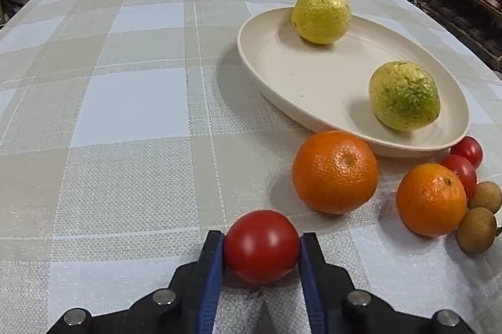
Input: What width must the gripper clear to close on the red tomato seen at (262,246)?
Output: Around 3cm
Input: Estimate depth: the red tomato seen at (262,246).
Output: Around 10cm
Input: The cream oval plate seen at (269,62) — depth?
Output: Around 25cm
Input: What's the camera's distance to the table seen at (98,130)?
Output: Around 18cm
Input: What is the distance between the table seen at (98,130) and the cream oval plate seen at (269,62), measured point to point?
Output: Around 15cm
